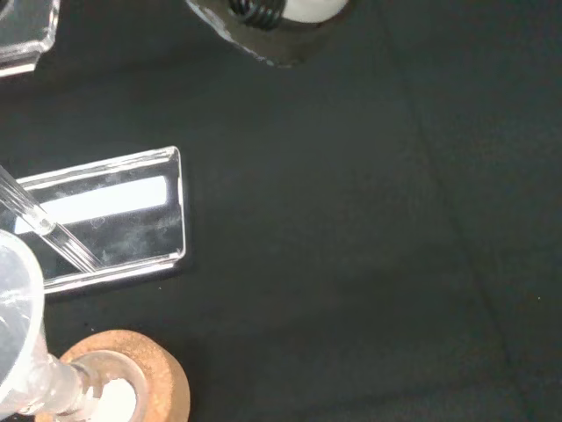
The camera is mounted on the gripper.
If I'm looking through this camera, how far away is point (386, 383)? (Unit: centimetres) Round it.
31 cm
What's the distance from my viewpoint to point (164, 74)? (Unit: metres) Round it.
0.47 m
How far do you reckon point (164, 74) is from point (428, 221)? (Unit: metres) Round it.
0.26 m
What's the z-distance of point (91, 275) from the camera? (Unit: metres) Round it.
0.37 m
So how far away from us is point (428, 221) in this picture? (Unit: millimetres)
354 mm
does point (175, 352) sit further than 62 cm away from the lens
no
